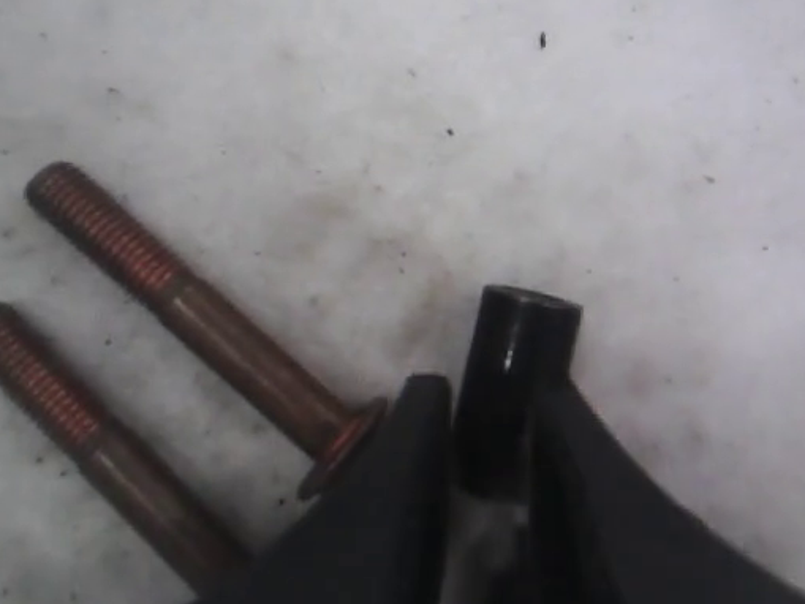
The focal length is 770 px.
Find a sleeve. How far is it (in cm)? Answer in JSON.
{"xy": [517, 362], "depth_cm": 12.3}
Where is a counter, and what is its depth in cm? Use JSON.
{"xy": [744, 108], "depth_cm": 14.7}
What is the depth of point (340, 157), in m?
0.135
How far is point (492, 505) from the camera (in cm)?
13.9
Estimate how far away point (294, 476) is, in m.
0.134
